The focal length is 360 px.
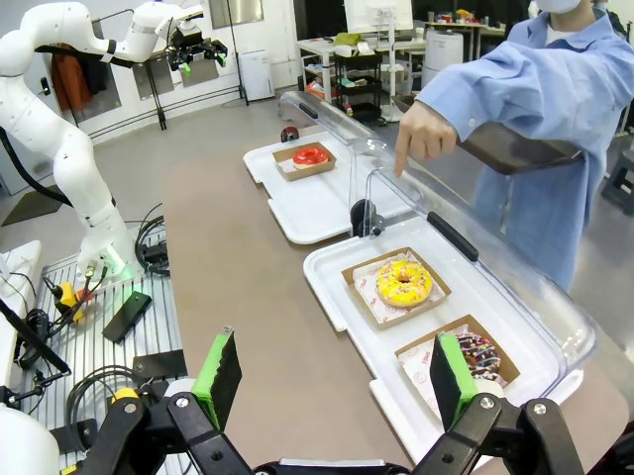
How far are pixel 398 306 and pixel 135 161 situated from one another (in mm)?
3447

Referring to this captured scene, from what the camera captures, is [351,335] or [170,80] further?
[170,80]

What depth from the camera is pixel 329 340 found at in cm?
55.0

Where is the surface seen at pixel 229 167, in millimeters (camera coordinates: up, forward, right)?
(221, 997, -253)

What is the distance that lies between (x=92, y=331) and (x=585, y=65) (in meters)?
1.120

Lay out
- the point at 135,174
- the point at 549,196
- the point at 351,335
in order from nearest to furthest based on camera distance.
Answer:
the point at 351,335 → the point at 549,196 → the point at 135,174

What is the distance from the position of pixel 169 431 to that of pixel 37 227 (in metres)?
3.504

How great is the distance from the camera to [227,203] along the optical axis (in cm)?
85.9

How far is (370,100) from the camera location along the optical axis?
353.5 centimetres

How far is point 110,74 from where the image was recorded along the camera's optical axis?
3427 mm

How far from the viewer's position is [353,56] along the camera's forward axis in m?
2.870

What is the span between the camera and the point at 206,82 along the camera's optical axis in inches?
159.09

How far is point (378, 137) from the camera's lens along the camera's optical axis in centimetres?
67.3

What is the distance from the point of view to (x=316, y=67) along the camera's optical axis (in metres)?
3.340

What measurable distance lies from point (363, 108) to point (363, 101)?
7.4 cm

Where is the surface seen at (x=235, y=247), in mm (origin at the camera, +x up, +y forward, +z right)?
(-7, 733, -170)

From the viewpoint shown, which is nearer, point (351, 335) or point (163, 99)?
point (351, 335)

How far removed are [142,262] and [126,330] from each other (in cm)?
21.9

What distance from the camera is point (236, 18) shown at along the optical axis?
11.833ft

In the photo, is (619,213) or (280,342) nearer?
(280,342)

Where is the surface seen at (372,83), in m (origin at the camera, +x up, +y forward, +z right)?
(1.570, 3.233, 0.542)

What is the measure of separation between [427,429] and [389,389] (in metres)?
0.081

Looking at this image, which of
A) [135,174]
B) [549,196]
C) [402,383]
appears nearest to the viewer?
[402,383]
